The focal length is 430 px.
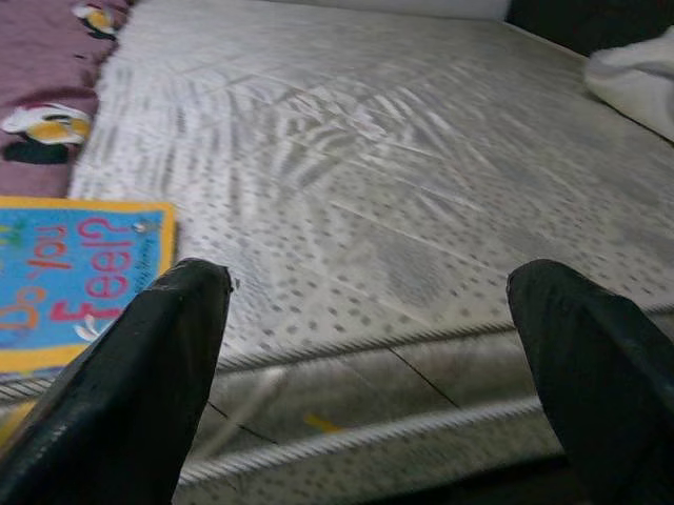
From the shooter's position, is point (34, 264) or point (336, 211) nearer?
point (34, 264)

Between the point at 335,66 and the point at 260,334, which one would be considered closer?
the point at 260,334

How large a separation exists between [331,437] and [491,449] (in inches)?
6.98

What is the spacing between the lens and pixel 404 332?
324 mm

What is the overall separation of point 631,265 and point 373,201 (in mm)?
266

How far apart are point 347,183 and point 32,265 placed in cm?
30.4

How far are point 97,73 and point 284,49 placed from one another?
14.96 inches

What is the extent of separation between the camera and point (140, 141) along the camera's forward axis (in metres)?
0.511

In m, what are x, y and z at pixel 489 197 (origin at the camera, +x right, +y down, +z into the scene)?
(0.178, -0.062, 0.502)

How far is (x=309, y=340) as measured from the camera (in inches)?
12.17

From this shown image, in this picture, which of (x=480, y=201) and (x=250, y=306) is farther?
(x=480, y=201)

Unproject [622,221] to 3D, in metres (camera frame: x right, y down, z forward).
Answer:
(0.331, -0.033, 0.496)

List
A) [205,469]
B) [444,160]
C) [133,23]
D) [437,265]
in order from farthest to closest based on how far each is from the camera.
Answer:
[133,23]
[444,160]
[437,265]
[205,469]

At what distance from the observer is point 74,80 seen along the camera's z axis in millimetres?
560

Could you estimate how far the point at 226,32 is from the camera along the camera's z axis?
3.116 ft

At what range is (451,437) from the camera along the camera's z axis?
350 mm

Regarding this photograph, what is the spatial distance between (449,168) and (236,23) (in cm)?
75.4

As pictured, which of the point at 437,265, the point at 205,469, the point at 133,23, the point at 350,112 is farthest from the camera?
the point at 133,23

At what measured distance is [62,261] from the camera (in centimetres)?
32.6

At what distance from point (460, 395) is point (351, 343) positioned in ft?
0.319

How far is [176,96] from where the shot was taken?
2.077 ft

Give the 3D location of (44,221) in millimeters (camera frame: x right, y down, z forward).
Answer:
(-237, -23, 347)

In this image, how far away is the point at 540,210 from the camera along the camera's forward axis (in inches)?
19.37
